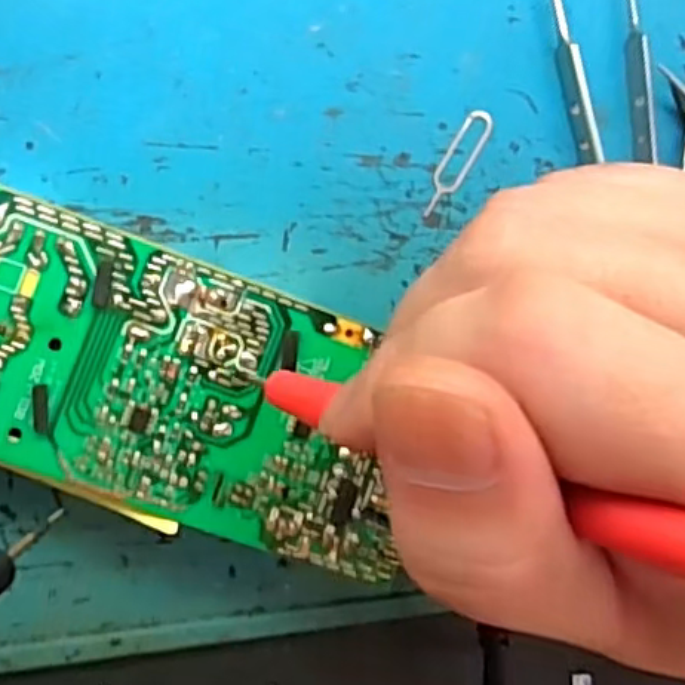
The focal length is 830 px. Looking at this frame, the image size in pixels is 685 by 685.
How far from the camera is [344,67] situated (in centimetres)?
21.3

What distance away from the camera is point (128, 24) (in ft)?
0.654

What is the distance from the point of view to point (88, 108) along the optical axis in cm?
20.0

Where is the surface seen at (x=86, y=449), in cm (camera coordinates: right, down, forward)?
(-5.8, 2.3, 18.7)

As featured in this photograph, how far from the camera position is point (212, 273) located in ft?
0.619

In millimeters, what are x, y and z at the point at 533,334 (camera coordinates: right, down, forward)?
(23, -2, 108)

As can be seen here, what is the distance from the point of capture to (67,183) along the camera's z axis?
200 millimetres

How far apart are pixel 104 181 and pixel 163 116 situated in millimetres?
23

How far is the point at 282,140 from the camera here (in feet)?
0.695

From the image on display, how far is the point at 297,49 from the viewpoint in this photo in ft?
0.688

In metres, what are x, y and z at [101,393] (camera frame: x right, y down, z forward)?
(-0.055, 0.010, 0.186)

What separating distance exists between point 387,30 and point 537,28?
0.139 feet

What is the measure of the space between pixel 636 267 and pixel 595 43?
0.442 ft

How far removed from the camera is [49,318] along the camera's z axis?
0.597ft

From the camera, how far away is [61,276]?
7.15 inches

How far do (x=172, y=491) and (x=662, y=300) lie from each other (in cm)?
11.8

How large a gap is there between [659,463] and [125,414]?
0.119m
